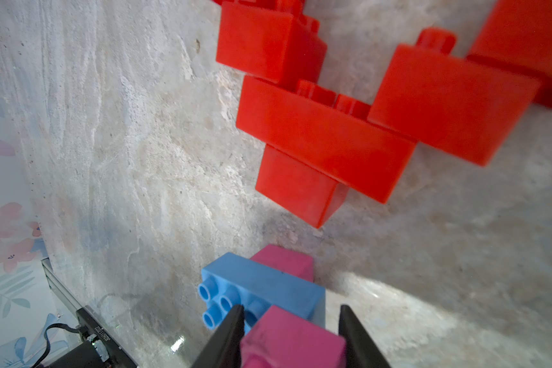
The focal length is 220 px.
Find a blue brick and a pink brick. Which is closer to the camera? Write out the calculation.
Blue brick: pixel (238, 282), depth: about 10.3 cm
Pink brick: pixel (292, 352), depth: about 7.1 cm
Depths: 7.1 < 10.3
Answer: pink brick
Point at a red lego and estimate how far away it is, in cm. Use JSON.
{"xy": [450, 102], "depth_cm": 5.4}
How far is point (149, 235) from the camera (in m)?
0.212
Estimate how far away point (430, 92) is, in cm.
5.6
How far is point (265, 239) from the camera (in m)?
0.138
